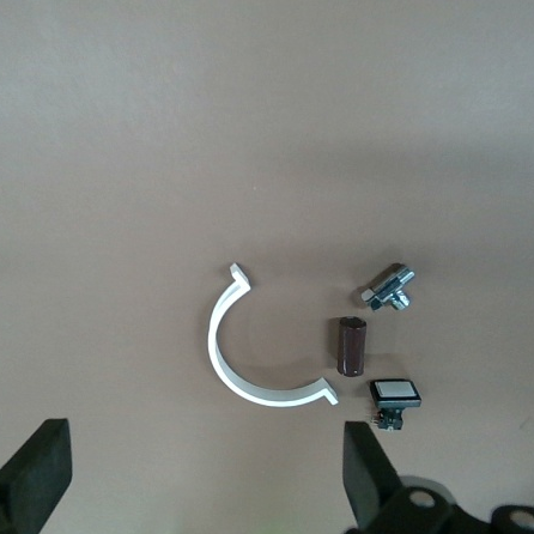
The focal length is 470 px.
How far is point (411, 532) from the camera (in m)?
0.09
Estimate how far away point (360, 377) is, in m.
0.55
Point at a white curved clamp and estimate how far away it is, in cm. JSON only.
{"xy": [271, 398], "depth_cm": 53.5}
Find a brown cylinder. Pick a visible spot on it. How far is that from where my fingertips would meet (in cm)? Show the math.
Where the fingertips would meet: pixel (206, 447), depth ≈ 16.4 cm
Brown cylinder: pixel (353, 327), depth ≈ 49.9 cm
Forward = object depth − fingertip depth = 49.9 − 16.4 = 33.5 cm
Right of the fingertips ≈ 13.7 cm
Down from the fingertips ≈ -0.3 cm
Total distance = √(forward² + right² + down²) = √(33.5² + 13.7² + (-0.3)²) = 36.2 cm
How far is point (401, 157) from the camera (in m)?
0.47
